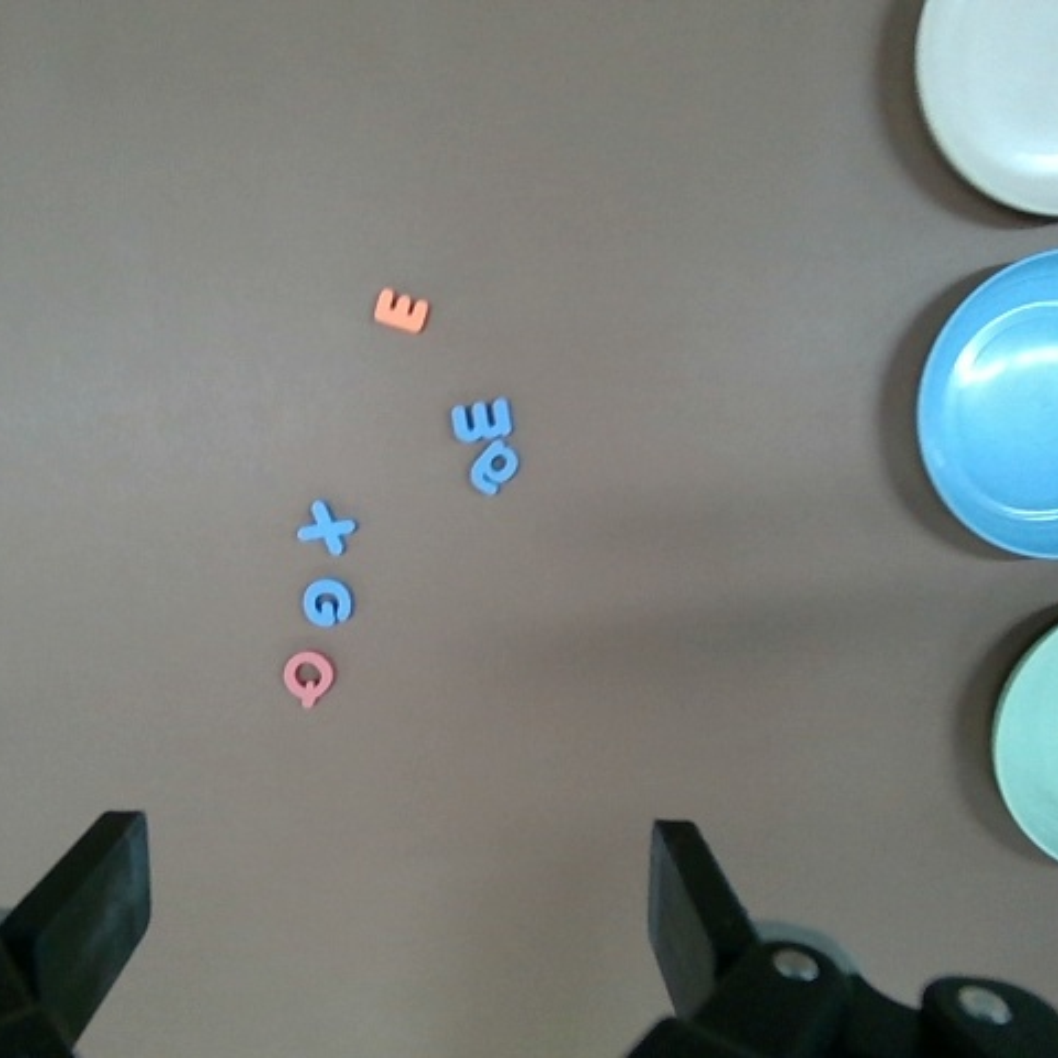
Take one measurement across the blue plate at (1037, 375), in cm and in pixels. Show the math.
Physical size ≈ 19.2 cm
Opposite edges: (1034, 256), (1034, 556)
Size in the image = 556 - 256 = 300 px
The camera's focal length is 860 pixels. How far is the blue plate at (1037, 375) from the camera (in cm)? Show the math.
Distance = focal length · physical size / size in the image = 860 · 19.2 / 300 = 55.0 cm
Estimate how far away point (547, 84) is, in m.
0.543
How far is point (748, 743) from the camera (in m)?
0.594
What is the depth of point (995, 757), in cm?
57.1
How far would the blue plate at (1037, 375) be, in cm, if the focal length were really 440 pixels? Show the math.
Distance = focal length · physical size / size in the image = 440 · 19.2 / 300 = 28.2 cm
